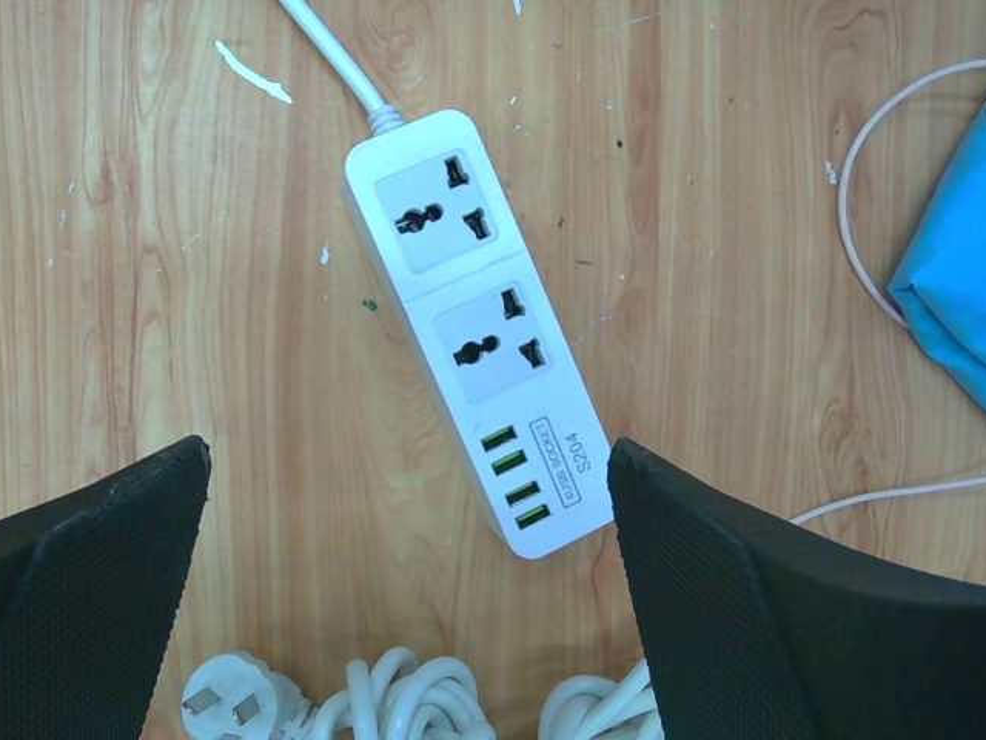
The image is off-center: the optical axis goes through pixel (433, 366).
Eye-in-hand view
Where in 3D space is the white strip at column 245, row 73, relative to the camera? Use the camera axes x right, y up, z forward and give the answer in cm.
(-7.0, 10.9, 24.5)
Give the 3D coordinates of the white plug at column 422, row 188 relative to the camera origin, in cm, with the axis convention x right, y up, z forward.
(-0.3, 6.1, 22.7)
